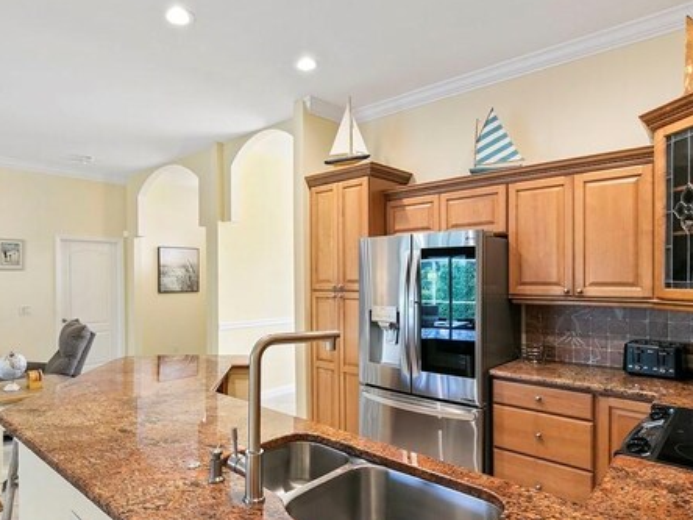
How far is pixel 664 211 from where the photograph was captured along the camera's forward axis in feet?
7.98

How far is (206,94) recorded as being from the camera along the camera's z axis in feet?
11.5

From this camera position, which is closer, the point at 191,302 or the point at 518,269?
the point at 518,269

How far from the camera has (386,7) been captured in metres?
2.51

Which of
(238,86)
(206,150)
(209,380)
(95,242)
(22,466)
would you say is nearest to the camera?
(22,466)

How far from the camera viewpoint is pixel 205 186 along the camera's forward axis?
4866 mm

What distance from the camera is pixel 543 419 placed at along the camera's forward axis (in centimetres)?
256

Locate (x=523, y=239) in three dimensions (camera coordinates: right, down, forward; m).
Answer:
(1.08, -0.12, 2.98)

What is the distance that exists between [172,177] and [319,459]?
5.59 meters

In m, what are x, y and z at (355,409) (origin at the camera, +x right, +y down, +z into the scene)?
(0.05, 1.10, 3.31)

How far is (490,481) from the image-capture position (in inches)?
46.3

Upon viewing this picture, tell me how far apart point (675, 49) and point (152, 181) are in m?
5.39

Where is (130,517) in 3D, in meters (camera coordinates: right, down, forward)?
(-0.47, 0.56, 0.92)

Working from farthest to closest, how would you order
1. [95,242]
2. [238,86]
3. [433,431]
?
[95,242]
[238,86]
[433,431]

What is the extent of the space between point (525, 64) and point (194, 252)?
504 centimetres

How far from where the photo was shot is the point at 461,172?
347 cm

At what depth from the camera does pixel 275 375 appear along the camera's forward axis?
567 cm

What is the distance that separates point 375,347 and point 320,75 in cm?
194

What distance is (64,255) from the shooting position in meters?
5.68

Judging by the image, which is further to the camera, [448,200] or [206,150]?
[206,150]

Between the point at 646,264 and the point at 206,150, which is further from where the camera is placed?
the point at 206,150

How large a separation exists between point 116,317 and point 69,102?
3484 millimetres

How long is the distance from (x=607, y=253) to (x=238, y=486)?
7.94ft
